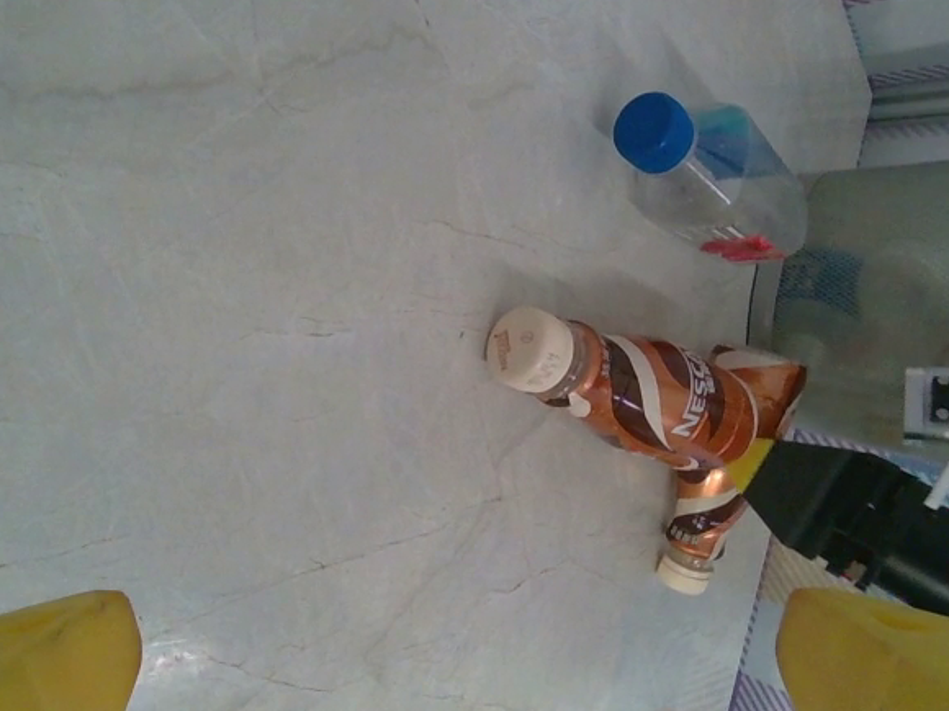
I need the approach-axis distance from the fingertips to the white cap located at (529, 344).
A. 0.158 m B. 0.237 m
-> A
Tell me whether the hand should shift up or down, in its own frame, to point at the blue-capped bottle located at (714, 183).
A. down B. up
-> B
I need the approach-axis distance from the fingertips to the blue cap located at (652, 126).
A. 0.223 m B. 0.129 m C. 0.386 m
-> A
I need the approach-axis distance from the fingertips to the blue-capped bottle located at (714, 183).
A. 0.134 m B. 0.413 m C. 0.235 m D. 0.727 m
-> C
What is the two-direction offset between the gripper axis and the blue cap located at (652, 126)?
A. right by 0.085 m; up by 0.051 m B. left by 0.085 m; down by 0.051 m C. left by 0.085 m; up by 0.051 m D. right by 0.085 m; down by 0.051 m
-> A
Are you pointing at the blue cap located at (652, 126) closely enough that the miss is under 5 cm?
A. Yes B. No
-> B
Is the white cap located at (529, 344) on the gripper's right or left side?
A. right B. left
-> A
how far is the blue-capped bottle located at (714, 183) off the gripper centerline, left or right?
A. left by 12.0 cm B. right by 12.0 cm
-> B
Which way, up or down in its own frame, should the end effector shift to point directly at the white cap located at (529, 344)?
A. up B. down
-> B
